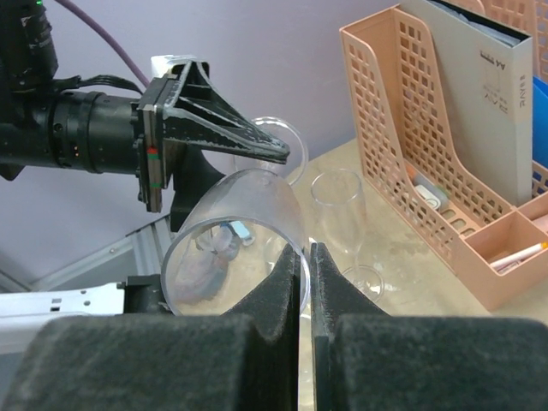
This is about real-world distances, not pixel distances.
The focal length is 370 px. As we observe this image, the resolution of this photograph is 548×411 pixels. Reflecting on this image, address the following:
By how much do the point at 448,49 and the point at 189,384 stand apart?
18.91 inches

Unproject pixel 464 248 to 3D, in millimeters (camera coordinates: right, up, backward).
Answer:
(235, -53, -437)

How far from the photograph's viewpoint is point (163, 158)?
0.251 metres

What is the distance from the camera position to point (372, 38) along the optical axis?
19.93 inches

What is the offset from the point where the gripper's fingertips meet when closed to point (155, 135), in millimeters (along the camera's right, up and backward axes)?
(-86, 61, -90)

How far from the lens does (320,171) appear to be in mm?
720

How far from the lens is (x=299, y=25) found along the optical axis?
0.617 meters

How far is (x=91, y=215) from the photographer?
701 mm

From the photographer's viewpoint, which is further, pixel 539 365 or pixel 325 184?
pixel 325 184

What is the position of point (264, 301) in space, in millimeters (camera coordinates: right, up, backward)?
(-2, -22, -87)

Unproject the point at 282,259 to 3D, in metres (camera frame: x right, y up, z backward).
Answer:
(0.003, -0.017, -0.122)

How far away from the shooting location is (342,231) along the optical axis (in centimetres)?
40.8

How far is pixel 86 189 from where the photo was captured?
669 mm

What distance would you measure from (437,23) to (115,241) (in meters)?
0.663

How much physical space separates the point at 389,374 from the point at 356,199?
348 millimetres

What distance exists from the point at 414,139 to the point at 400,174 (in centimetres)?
11.0

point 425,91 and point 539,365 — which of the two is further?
point 425,91

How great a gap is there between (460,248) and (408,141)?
0.781 feet

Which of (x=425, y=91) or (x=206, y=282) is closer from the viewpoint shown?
(x=206, y=282)

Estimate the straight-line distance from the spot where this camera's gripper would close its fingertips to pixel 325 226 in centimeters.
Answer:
27.2

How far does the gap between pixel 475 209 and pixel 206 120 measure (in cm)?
43.9

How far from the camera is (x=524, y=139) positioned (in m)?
0.378

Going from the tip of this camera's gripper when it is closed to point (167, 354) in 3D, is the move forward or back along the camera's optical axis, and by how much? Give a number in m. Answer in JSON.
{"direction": "back", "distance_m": 0.115}

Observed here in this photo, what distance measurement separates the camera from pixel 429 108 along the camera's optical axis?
1.689ft

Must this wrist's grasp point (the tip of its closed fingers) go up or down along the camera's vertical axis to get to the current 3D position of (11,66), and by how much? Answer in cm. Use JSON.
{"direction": "up", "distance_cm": 9.9}

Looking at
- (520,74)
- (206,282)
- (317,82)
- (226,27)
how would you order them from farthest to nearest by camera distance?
(317,82) → (226,27) → (520,74) → (206,282)

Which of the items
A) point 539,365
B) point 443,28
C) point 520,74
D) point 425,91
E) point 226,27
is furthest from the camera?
point 226,27
